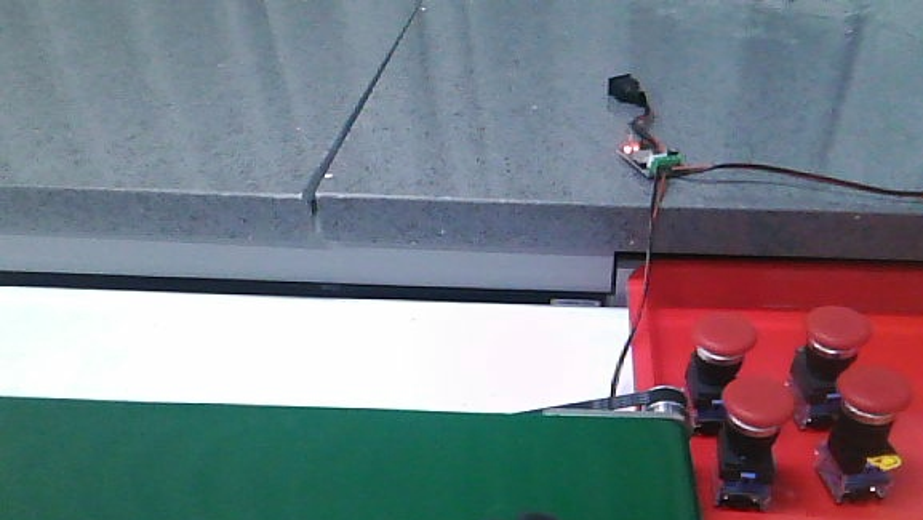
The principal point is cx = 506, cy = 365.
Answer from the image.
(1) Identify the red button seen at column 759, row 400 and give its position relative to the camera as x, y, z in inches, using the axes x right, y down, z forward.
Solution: (5.2, 0.7, 16.4)
